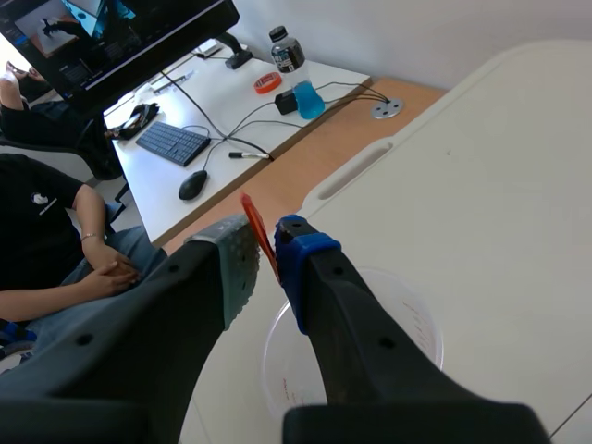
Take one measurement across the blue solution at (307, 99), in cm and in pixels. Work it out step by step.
True size ~ 9.3 cm
Opposite edges: (299, 83), (316, 117)
Size in pixels = sqrt((316 - 299)**2 + (117 - 83)**2) = 38 px
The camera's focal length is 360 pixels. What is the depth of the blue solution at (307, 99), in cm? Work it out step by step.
Depth = focal length * true size / size in pixels = 360 * 9.3 / 38 = 88.1 cm
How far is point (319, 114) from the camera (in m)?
0.926
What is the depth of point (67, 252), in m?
1.109
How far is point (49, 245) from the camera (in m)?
1.069
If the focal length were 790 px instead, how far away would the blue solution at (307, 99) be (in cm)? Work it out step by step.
Depth = focal length * true size / size in pixels = 790 * 9.3 / 38 = 193.3 cm
